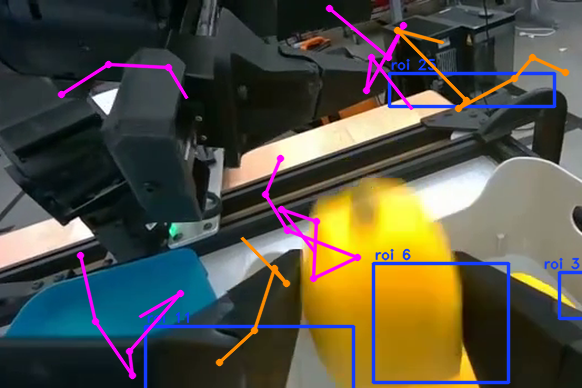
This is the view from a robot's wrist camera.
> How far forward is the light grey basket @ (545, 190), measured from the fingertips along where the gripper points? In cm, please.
About 11.6cm
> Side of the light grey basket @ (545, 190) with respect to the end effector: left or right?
Right
